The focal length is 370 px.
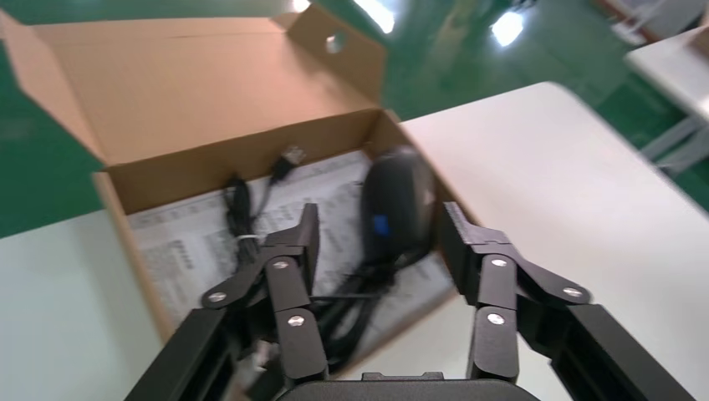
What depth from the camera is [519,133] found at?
49.2 centimetres

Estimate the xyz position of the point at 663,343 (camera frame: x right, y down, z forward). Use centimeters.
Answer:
(30.4, 13.7, 35.6)

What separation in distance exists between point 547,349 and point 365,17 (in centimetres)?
228.8

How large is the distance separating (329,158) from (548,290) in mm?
265

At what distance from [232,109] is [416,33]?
2.18 meters

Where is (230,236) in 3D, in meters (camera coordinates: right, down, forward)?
(-0.091, 0.023, 0.266)

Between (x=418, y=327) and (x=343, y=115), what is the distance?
18.3cm

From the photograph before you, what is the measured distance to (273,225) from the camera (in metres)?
0.28

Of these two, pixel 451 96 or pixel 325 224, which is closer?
pixel 325 224

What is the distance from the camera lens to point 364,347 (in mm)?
252

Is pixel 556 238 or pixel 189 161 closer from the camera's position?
pixel 189 161

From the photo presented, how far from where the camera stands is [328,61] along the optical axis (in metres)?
0.35

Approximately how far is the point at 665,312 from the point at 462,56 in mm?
2117

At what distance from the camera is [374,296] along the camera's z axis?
0.27 m

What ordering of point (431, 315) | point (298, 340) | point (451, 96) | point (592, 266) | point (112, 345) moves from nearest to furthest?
point (298, 340) < point (112, 345) < point (431, 315) < point (592, 266) < point (451, 96)

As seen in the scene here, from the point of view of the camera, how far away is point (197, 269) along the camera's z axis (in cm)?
24.6

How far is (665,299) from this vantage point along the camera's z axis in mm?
397

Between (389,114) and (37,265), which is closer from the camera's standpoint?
(37,265)

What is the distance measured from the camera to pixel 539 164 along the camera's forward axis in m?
0.46

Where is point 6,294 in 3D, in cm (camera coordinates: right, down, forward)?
(-19.5, 5.0, 20.2)

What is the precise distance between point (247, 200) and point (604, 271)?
375mm

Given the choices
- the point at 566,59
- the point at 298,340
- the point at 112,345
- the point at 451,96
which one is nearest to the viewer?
the point at 298,340

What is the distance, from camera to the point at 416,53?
203.3 cm
